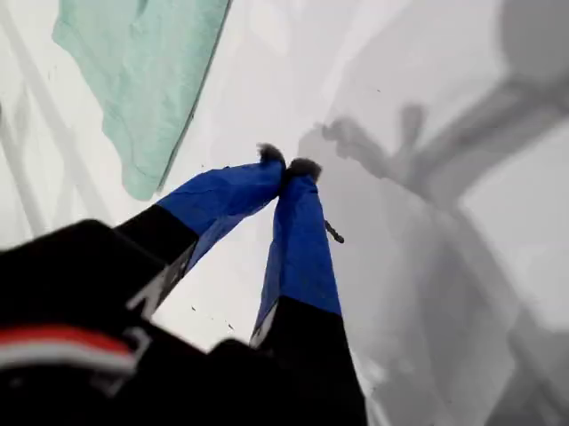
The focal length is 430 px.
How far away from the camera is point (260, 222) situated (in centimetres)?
23.6

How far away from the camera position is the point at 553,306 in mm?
149

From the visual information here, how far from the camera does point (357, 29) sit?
177mm

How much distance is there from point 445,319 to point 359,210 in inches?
2.21

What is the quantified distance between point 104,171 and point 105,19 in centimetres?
11.4

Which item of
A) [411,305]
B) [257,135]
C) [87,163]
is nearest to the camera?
[411,305]

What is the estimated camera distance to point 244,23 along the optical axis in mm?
220

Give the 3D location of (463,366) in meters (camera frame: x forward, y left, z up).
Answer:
(0.172, -0.071, -0.060)

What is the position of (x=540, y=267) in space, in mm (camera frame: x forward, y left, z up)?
(149, -88, -18)

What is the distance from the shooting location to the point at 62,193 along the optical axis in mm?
425

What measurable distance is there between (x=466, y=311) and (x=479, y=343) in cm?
1.3

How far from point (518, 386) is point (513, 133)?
0.300ft

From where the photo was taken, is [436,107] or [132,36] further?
[132,36]

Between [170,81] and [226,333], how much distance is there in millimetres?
161

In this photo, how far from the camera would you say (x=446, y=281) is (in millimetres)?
170

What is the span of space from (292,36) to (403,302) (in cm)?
12.9

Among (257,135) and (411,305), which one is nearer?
(411,305)

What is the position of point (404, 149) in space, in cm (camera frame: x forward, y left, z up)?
(17.2, -4.8, 2.5)

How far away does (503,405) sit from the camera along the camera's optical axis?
16.5cm

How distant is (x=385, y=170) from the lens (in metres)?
0.180

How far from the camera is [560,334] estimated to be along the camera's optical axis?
149 millimetres

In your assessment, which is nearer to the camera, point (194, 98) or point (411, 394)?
point (411, 394)

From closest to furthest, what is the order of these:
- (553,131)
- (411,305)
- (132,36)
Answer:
(553,131)
(411,305)
(132,36)
